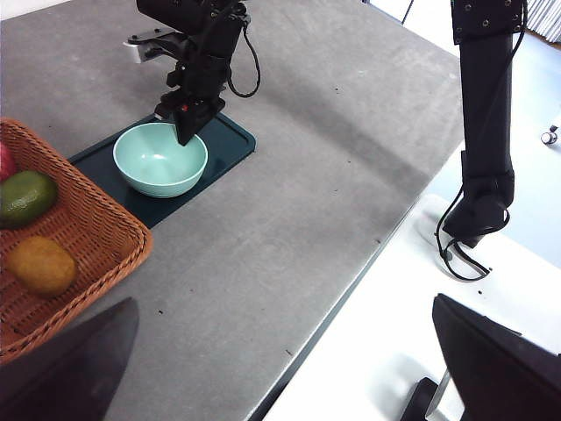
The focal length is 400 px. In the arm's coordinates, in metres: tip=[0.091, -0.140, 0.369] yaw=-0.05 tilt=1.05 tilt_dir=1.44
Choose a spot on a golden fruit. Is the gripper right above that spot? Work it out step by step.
Golden fruit: at (39, 266)
Going straight down, the gripper lands: below the picture
Offset right in the picture: about -0.226 m
Offset up in the picture: about 0.169 m
Picture right, in the arm's axes = (cos(yaw), sin(yaw)) = (cos(-0.05), sin(-0.05)) = (0.999, -0.050)
Picture up, in the arm's axes = (-sin(yaw), cos(yaw)) = (0.050, 0.999)
Move = offset right * picture right + offset up * picture up = -0.226 * (0.999, -0.050) + 0.169 * (0.050, 0.999) = (-0.217, 0.180) m
New position = tip + move = (0.091, -0.140) + (-0.217, 0.180) = (-0.126, 0.040) m
Length of the move = sqrt((-0.217)^2 + 0.180^2) = 0.282 m
Lined up (within 0.02 m)? 0.282 >= 0.02, so no
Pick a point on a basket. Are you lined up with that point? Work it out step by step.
Basket: at (106, 249)
Going straight down, the gripper lands: below the picture
Offset right in the picture: about -0.180 m
Offset up in the picture: about 0.223 m
Picture right, in the arm's axes = (cos(yaw), sin(yaw)) = (cos(-0.05), sin(-0.05)) = (0.999, -0.050)
Picture up, in the arm's axes = (-sin(yaw), cos(yaw)) = (0.050, 0.999)
Move = offset right * picture right + offset up * picture up = -0.180 * (0.999, -0.050) + 0.223 * (0.050, 0.999) = (-0.169, 0.232) m
New position = tip + move = (0.091, -0.140) + (-0.169, 0.232) = (-0.078, 0.092) m
Length of the move = sqrt((-0.169)^2 + 0.232^2) = 0.287 m
Lined up (within 0.02 m)? 0.287 >= 0.02, so no
